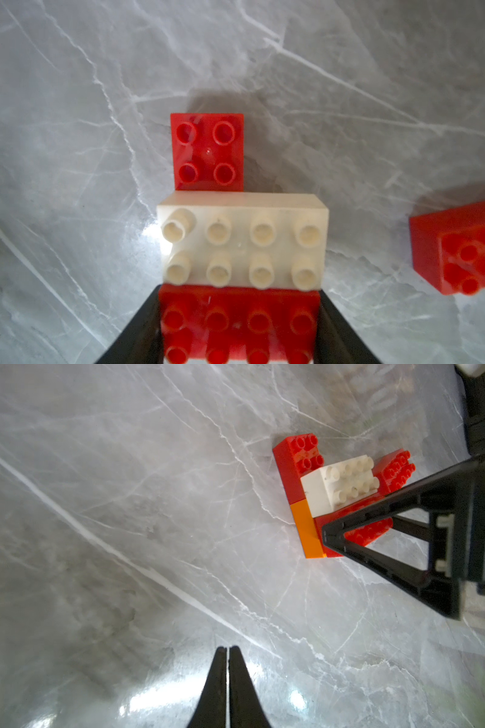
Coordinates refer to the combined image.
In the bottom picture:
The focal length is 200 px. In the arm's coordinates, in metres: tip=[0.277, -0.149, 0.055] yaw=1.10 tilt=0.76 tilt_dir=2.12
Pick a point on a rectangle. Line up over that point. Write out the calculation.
Rectangle: pixel (336, 486)
Going straight down, the gripper lands at: (196, 636)
Offset right in the picture ≈ 0.093 m
Offset up in the picture ≈ 0.098 m
Picture right, in the arm's axes = (cos(yaw), sin(yaw)) = (cos(1.10), sin(1.10)) = (0.454, 0.891)
Picture up, in the arm's axes = (-sin(yaw), cos(yaw)) = (-0.891, 0.454)
Move = offset right · picture right + offset up · picture up = 0.093 · (0.454, 0.891) + 0.098 · (-0.891, 0.454) = (-0.045, 0.127) m
New position = tip + move = (0.277, -0.149) + (-0.045, 0.127) = (0.232, -0.022) m
Length of the move = √((-0.045)² + 0.127²) = 0.135 m
Already lined up (within 0.02 m)? 0.135 ≥ 0.02, so no
